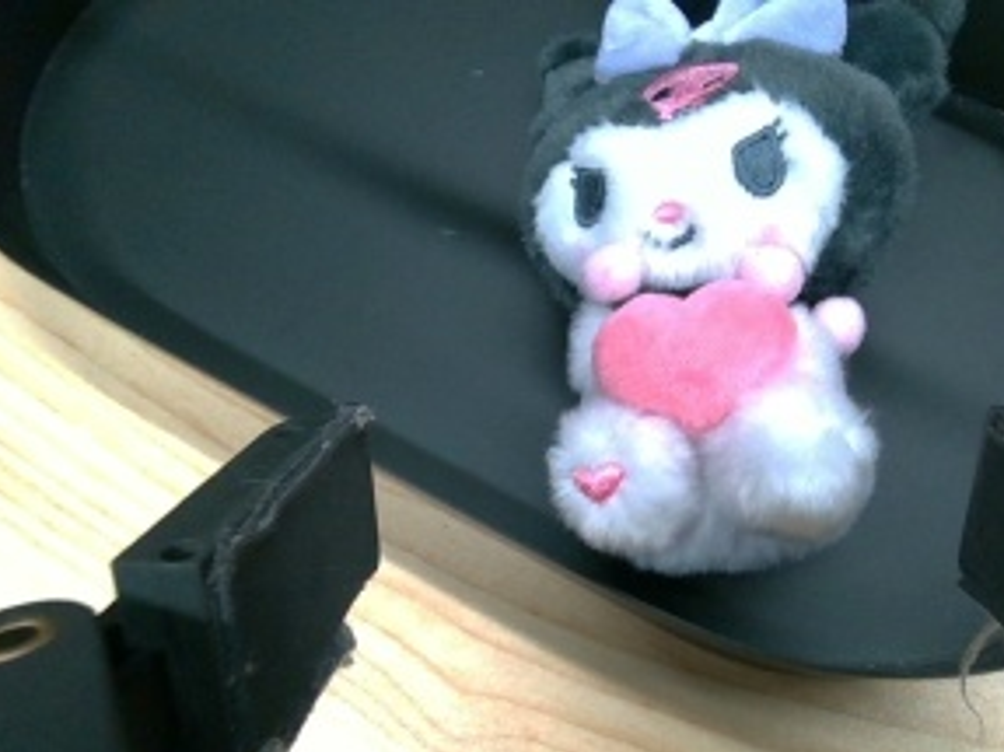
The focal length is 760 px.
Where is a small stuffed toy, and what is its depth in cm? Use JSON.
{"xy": [704, 299], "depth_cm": 11.8}
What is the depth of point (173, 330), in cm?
17.8
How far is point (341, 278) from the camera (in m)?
0.18
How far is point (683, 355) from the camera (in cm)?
11.4
